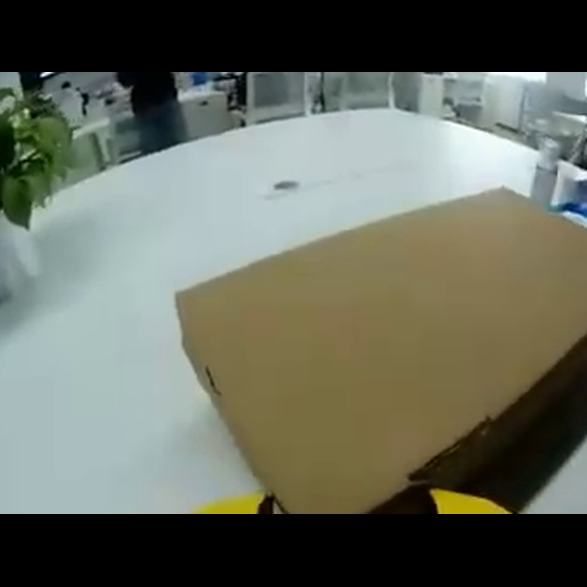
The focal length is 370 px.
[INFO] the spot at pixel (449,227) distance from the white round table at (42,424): 35.9 centimetres
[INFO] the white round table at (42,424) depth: 24.8 centimetres
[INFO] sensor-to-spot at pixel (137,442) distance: 22.9 centimetres
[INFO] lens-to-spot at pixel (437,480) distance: 11.3 centimetres
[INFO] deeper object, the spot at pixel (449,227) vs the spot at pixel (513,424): the spot at pixel (449,227)
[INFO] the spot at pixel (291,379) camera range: 14.0 centimetres
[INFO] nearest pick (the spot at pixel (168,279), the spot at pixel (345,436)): the spot at pixel (345,436)
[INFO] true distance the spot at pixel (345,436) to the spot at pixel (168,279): 32.4 centimetres
